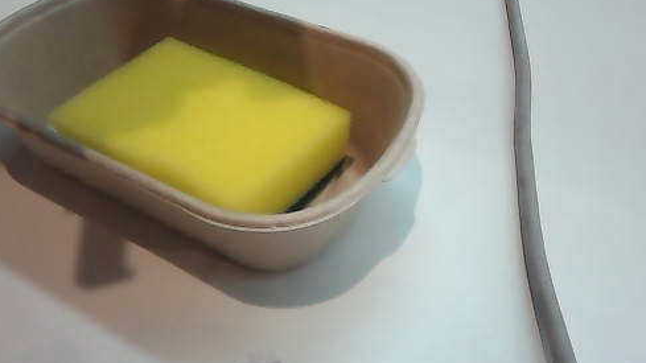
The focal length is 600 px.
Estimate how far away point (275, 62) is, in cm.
28.0
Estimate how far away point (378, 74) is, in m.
0.25
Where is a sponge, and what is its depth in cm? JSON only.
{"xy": [215, 128], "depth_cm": 24.1}
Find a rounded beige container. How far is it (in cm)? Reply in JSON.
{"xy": [74, 36], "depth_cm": 28.8}
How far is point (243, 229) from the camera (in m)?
0.19
